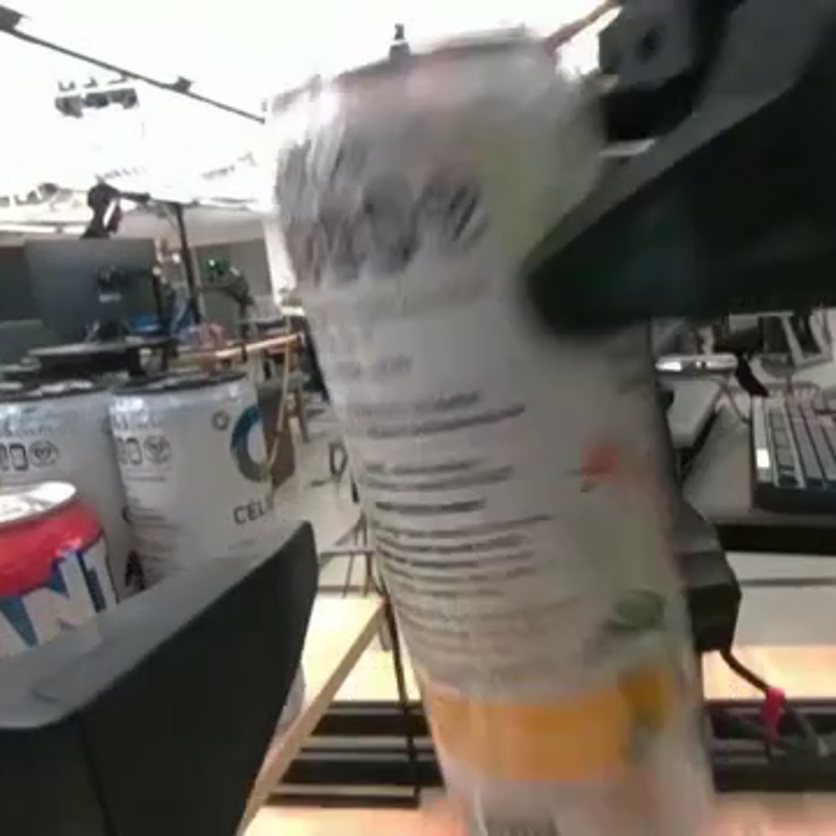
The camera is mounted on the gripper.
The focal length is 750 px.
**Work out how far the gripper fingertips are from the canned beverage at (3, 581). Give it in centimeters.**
22.5 centimeters.

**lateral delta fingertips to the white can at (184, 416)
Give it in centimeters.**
Left 13.7 centimeters.

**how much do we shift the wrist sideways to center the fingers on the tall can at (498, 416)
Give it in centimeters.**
Left 1.3 centimeters.

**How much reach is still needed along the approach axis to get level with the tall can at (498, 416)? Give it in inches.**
0.7 inches.

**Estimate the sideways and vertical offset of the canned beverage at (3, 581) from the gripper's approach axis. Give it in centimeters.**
Left 17.8 centimeters, down 7.7 centimeters.

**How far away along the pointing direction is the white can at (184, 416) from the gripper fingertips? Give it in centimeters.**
17.5 centimeters.

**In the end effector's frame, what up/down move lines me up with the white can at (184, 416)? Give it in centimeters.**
Down 4.0 centimeters.

